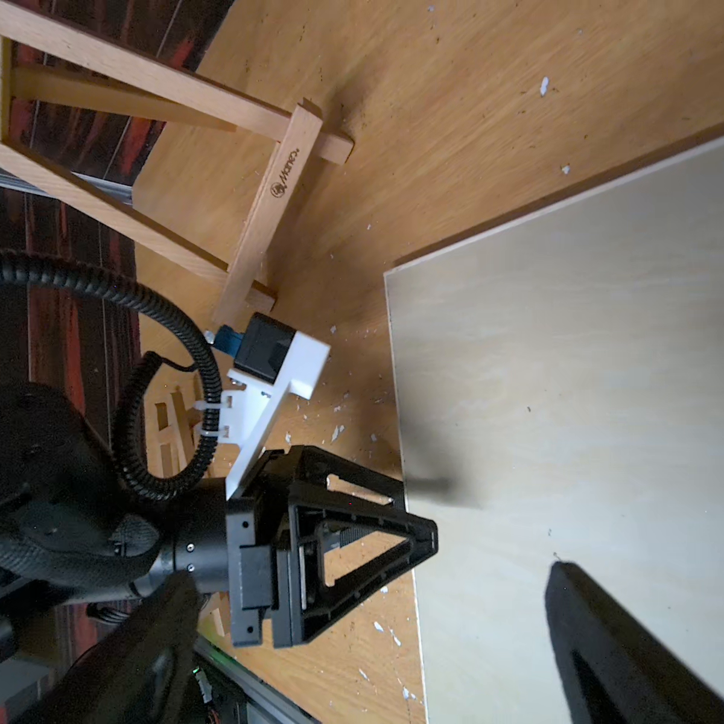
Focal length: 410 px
Right now, the back easel seen at (166, 94) is 32 cm from the gripper tips.
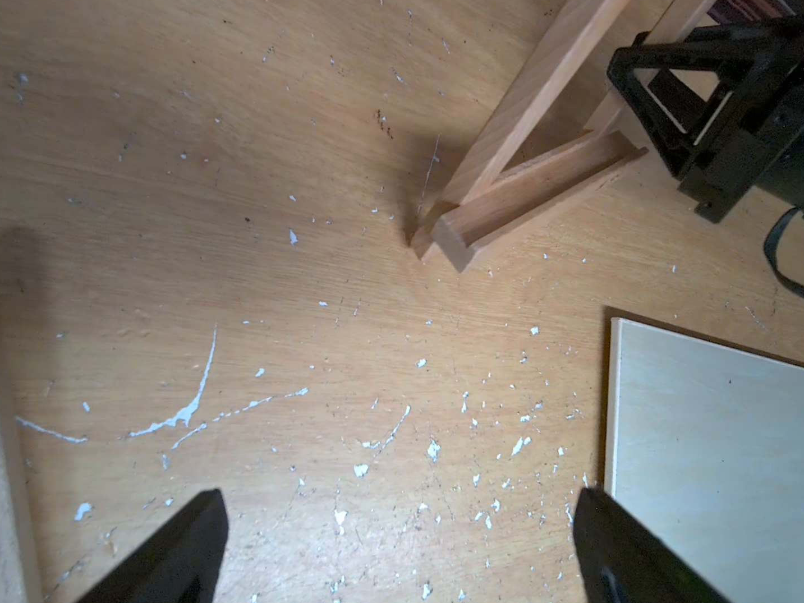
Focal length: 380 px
Right now, the back easel seen at (493, 204) is 16 cm from the gripper tips.
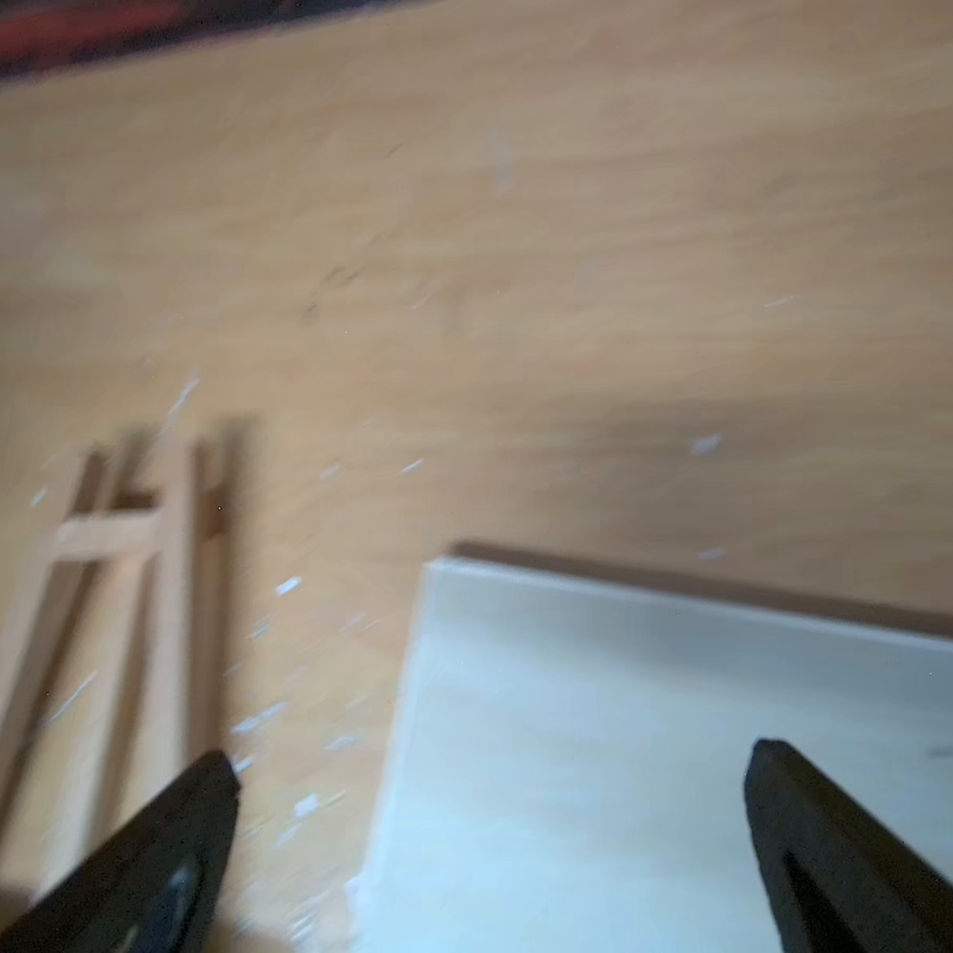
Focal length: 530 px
Right now, the back easel seen at (94, 534) is 30 cm from the gripper tips.
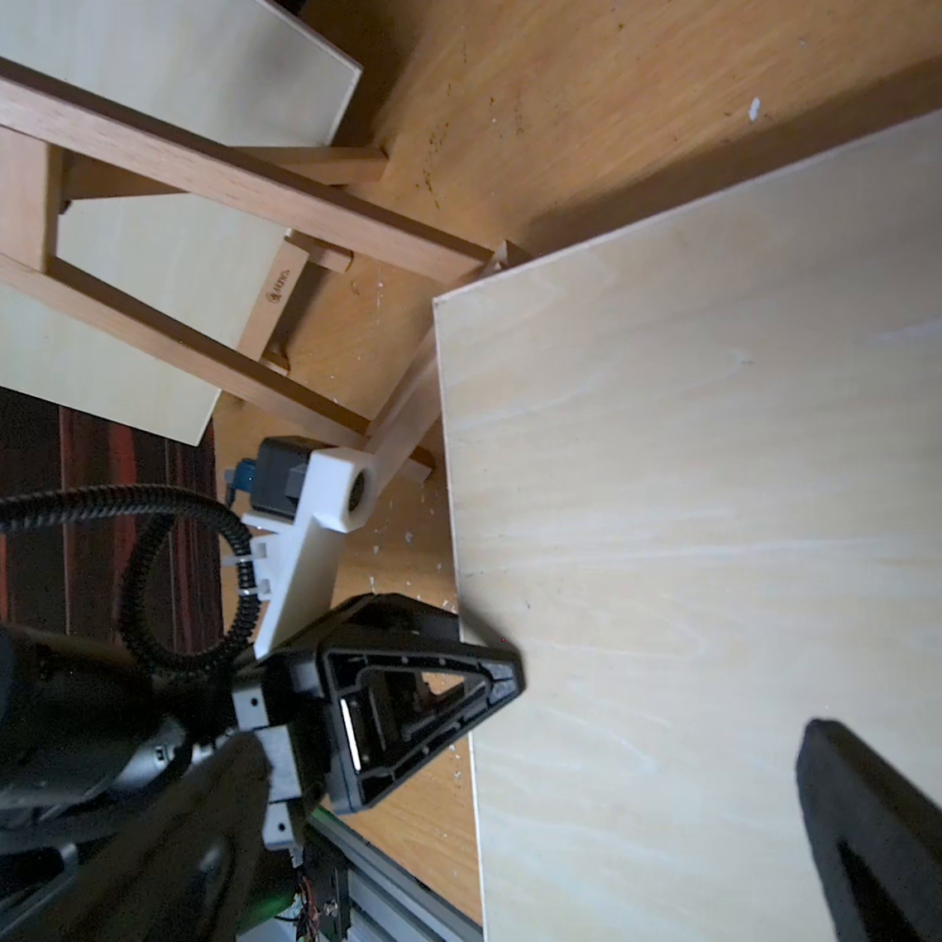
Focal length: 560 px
Right now, the back easel is 26 cm from the gripper tips.
